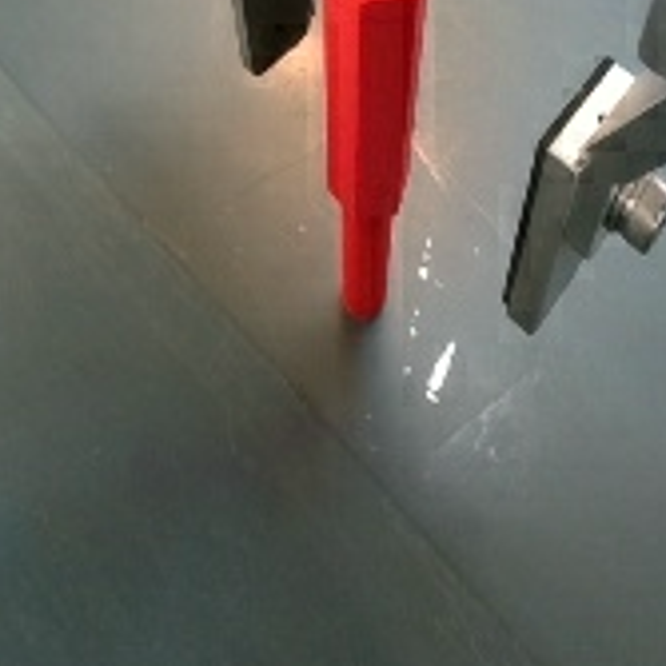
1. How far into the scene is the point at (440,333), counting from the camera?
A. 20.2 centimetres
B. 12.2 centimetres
A
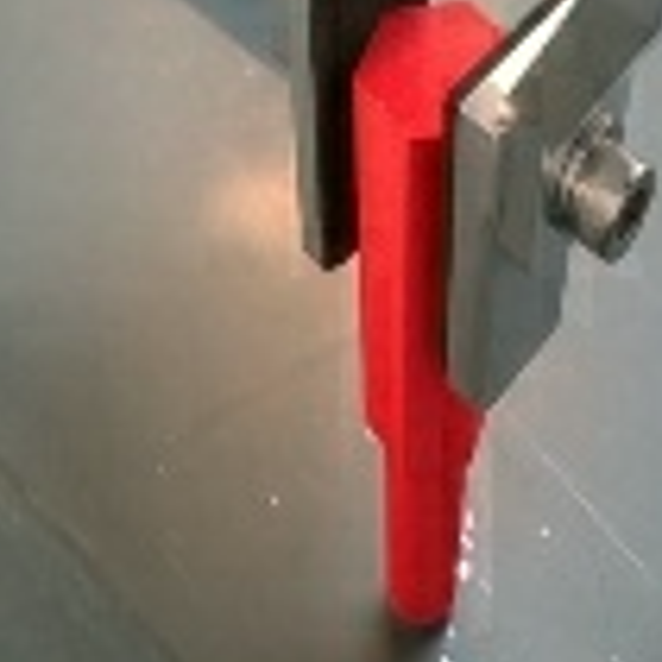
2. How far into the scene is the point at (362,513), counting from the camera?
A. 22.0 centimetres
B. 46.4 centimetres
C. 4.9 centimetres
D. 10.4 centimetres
A
